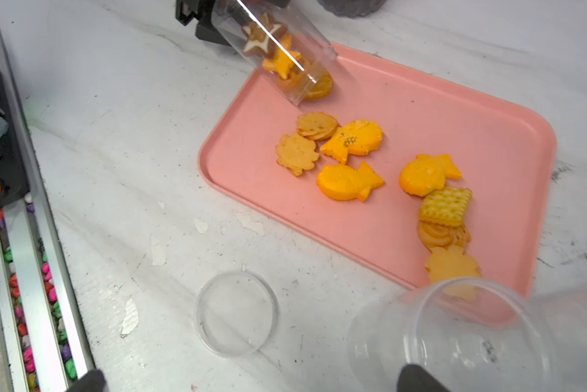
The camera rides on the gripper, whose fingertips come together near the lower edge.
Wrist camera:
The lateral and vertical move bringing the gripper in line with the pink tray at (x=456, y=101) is 22.1 centimetres right and 3.9 centimetres up.
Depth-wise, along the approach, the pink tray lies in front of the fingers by 28.6 centimetres.
